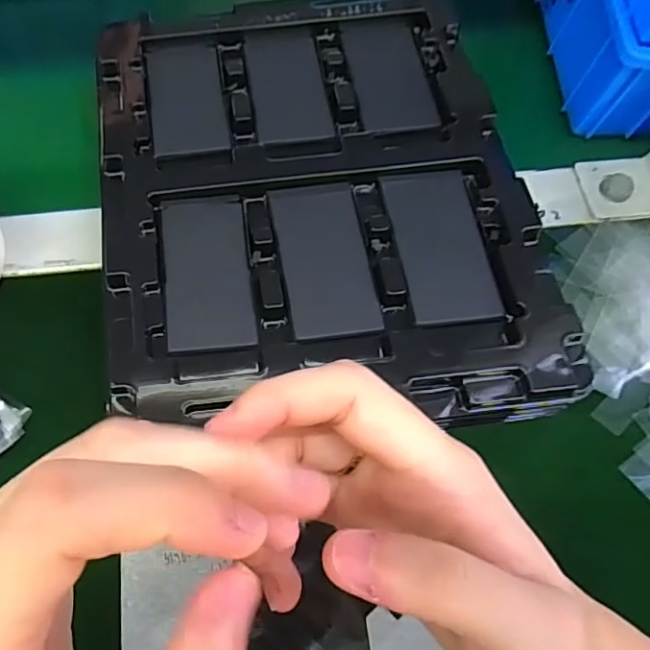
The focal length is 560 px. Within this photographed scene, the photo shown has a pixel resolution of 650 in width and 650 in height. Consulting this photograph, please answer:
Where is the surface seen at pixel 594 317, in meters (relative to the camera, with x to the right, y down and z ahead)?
(0.138, -0.002, 0.331)

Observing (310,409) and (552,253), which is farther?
(552,253)

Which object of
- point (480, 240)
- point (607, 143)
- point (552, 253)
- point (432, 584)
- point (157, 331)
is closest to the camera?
point (432, 584)

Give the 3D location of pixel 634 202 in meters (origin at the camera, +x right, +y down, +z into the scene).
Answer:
(0.172, -0.068, 0.373)

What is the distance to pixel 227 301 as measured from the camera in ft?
0.909

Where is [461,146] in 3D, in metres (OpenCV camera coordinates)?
(0.069, -0.095, 0.335)

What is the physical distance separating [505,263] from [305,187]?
10.9 cm

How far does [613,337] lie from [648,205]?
0.093 m

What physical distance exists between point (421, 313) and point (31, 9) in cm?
39.5

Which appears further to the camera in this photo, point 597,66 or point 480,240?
point 597,66

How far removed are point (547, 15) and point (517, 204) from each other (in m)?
0.191

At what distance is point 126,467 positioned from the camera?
90 millimetres

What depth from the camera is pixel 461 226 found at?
12.37 inches

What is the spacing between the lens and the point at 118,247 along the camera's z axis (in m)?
0.281

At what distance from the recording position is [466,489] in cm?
14.4

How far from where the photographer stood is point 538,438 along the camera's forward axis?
293 millimetres

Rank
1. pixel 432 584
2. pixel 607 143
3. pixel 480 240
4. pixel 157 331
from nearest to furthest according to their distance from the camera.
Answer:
pixel 432 584 < pixel 157 331 < pixel 480 240 < pixel 607 143

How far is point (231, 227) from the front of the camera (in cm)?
29.6

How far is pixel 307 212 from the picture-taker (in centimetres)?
30.6

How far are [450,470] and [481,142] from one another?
0.242 meters

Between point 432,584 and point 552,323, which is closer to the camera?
point 432,584

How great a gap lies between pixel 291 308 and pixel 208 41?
19.7 centimetres

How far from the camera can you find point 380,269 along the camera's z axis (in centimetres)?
29.3
